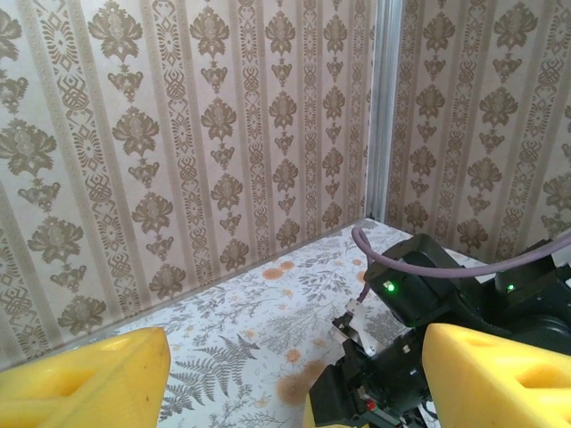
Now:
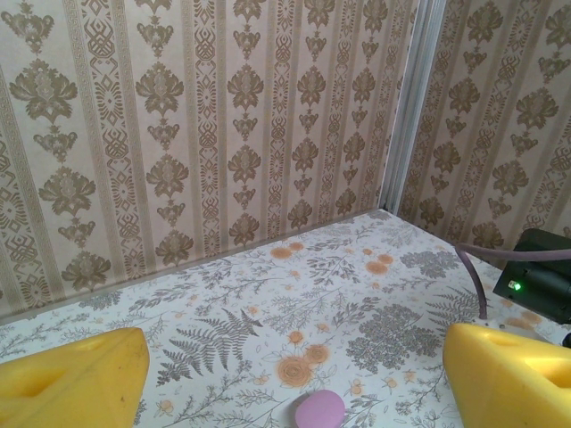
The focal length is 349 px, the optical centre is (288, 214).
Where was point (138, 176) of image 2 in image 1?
[124, 216]
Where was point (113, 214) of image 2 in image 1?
[103, 256]
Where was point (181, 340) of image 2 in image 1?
[181, 372]
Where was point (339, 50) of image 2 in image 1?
[305, 73]
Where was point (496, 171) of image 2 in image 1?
[470, 170]
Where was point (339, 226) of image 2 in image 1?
[328, 240]
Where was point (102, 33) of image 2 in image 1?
[75, 87]
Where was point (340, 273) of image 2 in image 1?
[332, 286]
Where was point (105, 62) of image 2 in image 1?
[81, 113]
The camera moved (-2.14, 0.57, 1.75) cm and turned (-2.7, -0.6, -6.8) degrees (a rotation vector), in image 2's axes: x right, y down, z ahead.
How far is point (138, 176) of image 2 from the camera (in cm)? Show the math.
Match in image 1: (124, 216)
Lens distortion: small
Without the rotation = (124, 216) rotated by (2.7, 0.6, 6.8) degrees = (130, 180)
Disparity in x = 130 - 138 = -8 px, too small to triangulate
Depth by eye ≈ 53.8 cm
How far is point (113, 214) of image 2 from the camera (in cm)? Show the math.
Match in image 1: (103, 256)
Lens distortion: small
Without the rotation = (103, 256) rotated by (2.7, 0.6, 6.8) degrees = (106, 218)
Disparity in x = 106 - 113 = -7 px, too small to triangulate
Depth by eye ≈ 53.9 cm
